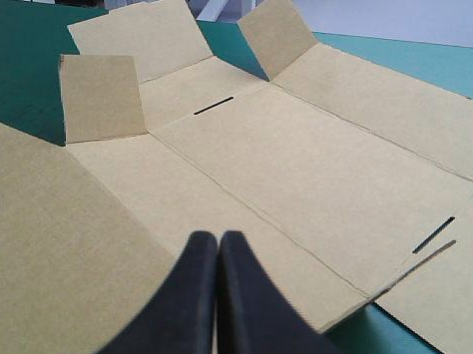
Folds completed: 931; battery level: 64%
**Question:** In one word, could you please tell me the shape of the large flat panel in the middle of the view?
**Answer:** Rectangular

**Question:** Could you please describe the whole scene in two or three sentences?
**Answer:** A brown cardboard box blank lies unfolded on a teal surface, with crease lines, narrow slots and some flaps standing up. The dark fingers of a gripper can be seen at the bottom edge of the photo. The background at the top is pale and hard to make out.

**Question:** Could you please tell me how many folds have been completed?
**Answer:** 931 folds have been completed.

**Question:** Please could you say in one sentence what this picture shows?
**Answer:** The picture shows an unfolded piece of brown cardboard with flaps lying on a teal surface, with dark gripper fingers in front of it.

**Question:** Compute the distance between the fingertips and the brown box at pixel <291, 170>.
**Answer:** It's 14 inches.

